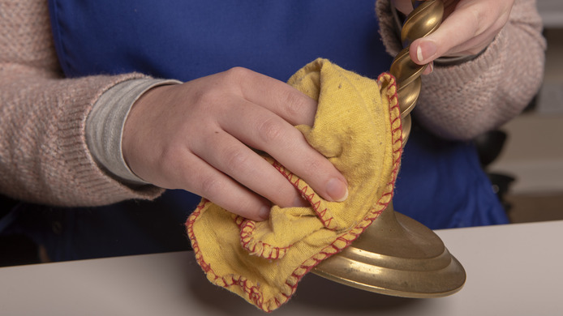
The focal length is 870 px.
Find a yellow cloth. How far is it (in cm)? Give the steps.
Location: (320, 224)
Endpoints: (233, 289), (393, 80)
Size in pixels = √((393 - 233)² + (289 - 80)²) = 263 px
Actual size ≈ 20.0 cm
Depth = focal length · actual size / size in pixels = 870 · 20.0 / 263 = 66.2 cm
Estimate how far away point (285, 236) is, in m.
0.641
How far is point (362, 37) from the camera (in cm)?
94.5
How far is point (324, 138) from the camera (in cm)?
65.3
